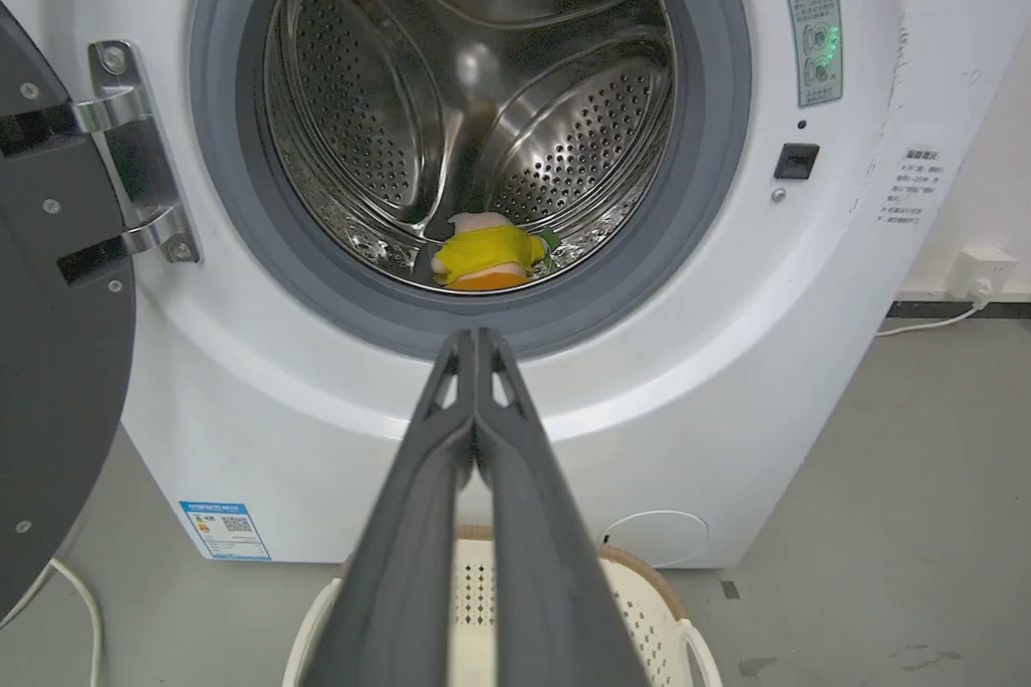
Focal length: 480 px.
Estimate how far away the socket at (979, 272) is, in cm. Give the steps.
Actual span ~ 10.8 cm
Endpoints: (966, 297), (993, 248)
Span in the image = sqrt((993 - 966)**2 + (297 - 248)**2) = 56 px
Distance = focal length * actual span / span in the image = 480 * 10.8 / 56 = 92.6 cm
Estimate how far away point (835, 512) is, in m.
0.633
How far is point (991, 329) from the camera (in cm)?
94.6
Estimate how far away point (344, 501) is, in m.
0.479
